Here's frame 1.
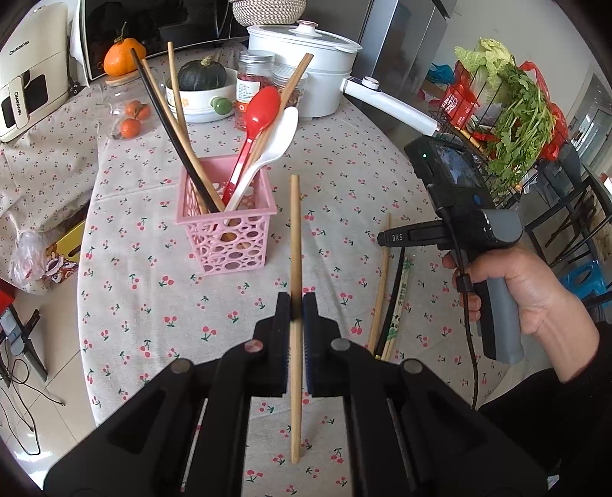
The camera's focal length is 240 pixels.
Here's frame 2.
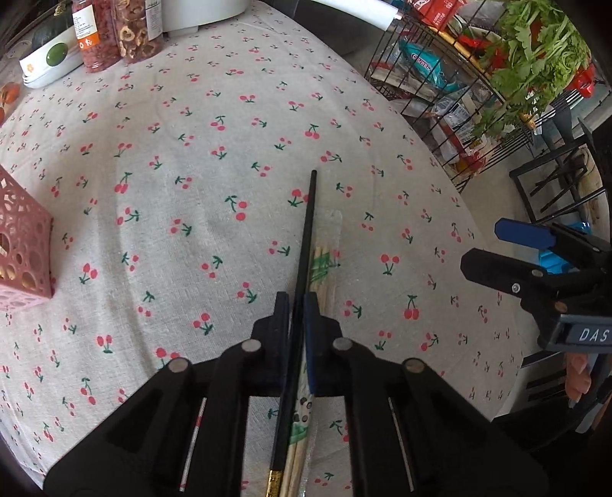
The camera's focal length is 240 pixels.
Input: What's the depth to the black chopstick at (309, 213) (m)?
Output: 0.149
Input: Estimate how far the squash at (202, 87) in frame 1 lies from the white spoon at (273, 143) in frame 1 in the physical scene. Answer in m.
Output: 0.279
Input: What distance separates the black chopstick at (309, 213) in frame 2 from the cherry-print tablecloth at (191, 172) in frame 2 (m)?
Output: 0.084
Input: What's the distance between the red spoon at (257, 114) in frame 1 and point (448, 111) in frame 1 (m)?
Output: 0.484
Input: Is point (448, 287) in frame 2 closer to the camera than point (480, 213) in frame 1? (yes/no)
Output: No
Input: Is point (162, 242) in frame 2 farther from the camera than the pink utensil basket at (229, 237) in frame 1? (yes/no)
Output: No
